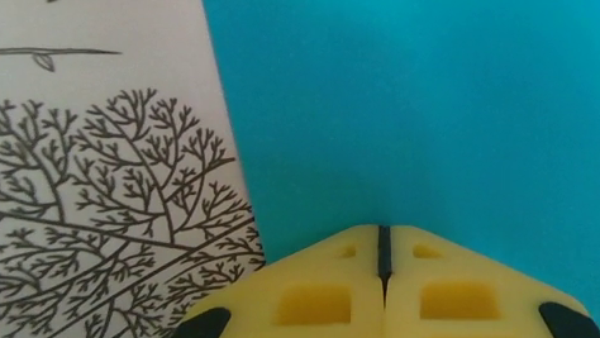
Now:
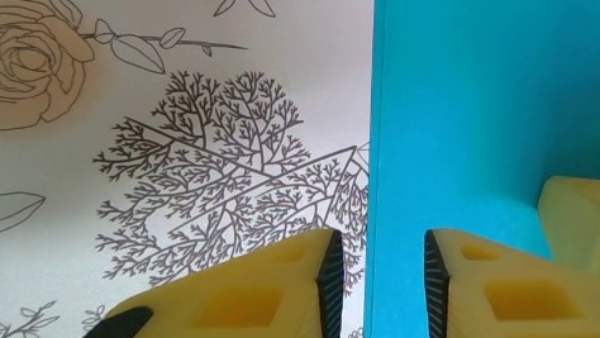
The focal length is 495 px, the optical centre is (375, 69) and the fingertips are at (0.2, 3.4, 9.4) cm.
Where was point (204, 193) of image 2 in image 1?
[72, 290]
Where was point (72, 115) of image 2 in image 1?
out of view
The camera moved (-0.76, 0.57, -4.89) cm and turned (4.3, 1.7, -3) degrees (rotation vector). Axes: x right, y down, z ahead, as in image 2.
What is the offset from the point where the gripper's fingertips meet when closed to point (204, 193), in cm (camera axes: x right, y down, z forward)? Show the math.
In image 1: (72, 290)
Lens distortion: small
Without the rotation = (72, 290) rotated by (-4.3, -1.7, 3) degrees = (27, 323)
Shift in x = 27 - 204 = -177 px
Pixels from centre = 27 - 375 = -348 px
Depth = (focal length * move right - pixels from centre * move ahead) / shift = (495 * (-0.76) - (-348) * (-4.89)) / (-177) = (-376.2 - 1701.72) / (-177) = -2077.92 / (-177) = 11.7 cm
Right of the camera = (x - centre x) * depth / focal length = (204 - 375) * 11.7 / 495 = -4.0 cm
Down from the camera = (y - centre y) * depth / focal length = (193 - 69) * 11.7 / 495 = 2.9 cm
From the fingertips = (right, down, depth) - fingertips = (-4.0, 2.9, 11.7) - (0.2, 3.4, 9.4) = (-4.2, -0.5, 2.3) cm
Would the fingertips close on that exact spot? no
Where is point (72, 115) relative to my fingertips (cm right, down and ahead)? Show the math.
In image 1: out of view, so can't triangulate
Depth by eye ~ 10.1 cm
Right of the camera = (x - centre x) * depth / focal length = (72 - 375) * 10.1 / 495 = -6.2 cm
Down from the camera = (y - centre y) * depth / focal length = (115 - 69) * 10.1 / 495 = 0.9 cm
From the fingertips = (right, down, depth) - fingertips = (-6.2, 0.9, 10.1) - (0.2, 3.4, 9.4) = (-6.4, -2.5, 0.7) cm
Would the fingertips close on that exact spot? no
